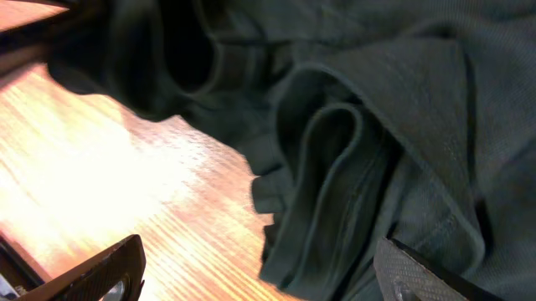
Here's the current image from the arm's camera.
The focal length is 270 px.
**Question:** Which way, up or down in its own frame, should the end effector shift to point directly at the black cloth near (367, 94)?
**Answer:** Up.

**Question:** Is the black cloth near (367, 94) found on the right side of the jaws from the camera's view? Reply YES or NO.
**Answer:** YES

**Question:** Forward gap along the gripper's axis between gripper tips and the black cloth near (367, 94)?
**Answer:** Approximately 8mm.

